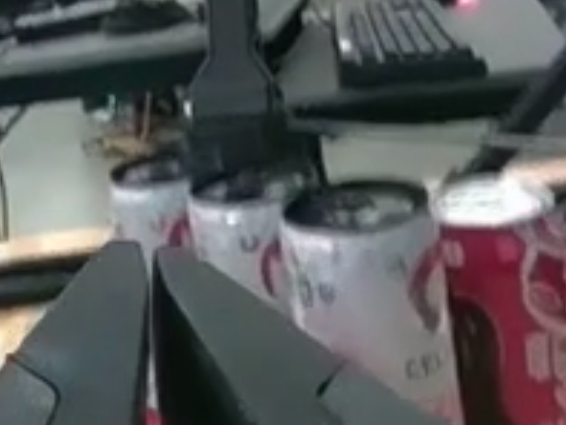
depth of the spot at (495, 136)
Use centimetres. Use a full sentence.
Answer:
The spot at (495, 136) lies at roughly 78.2 centimetres from the camera.
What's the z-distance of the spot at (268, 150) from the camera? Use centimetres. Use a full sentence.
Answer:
The range from the camera to the spot at (268, 150) is 42.1 centimetres.
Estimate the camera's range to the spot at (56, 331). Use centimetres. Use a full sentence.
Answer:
Relative to the camera, the spot at (56, 331) sits at a depth of 7.9 centimetres.
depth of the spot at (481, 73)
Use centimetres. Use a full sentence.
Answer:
The camera sees the spot at (481, 73) at a depth of 108.5 centimetres.
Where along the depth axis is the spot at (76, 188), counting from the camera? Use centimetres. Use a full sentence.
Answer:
The range from the camera to the spot at (76, 188) is 346.5 centimetres.
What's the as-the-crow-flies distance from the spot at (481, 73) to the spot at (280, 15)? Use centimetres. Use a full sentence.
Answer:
Measured in 3D, the distance from the spot at (481, 73) to the spot at (280, 15) is 28.0 centimetres.
